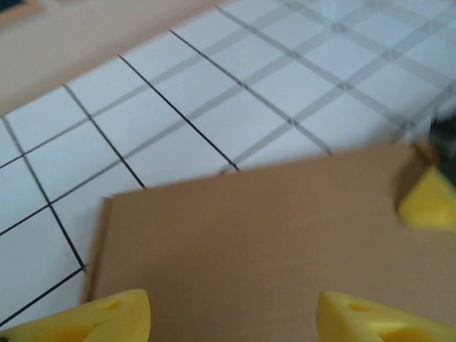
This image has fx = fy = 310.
fingertips → the box at (252, 238) = 15cm.
